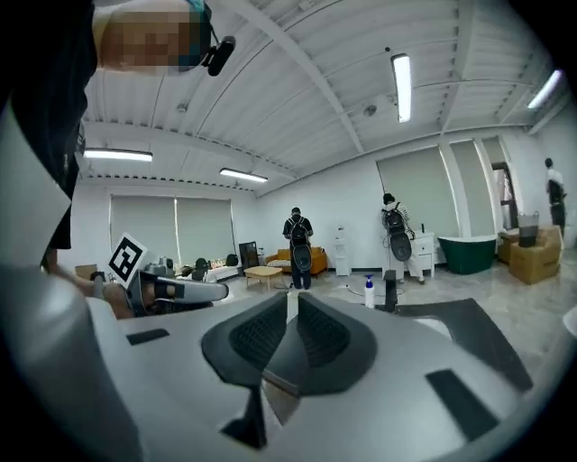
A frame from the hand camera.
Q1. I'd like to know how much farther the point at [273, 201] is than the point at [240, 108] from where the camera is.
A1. 3.14 m

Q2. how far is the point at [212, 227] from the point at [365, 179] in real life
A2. 4.47 m

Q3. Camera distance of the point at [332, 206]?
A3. 3.41 m

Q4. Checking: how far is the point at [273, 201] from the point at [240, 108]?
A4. 3.24 m

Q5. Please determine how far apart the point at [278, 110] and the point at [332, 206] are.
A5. 2.47 m

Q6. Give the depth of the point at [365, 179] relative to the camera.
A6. 2.90 m

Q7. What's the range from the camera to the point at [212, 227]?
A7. 3.86 m

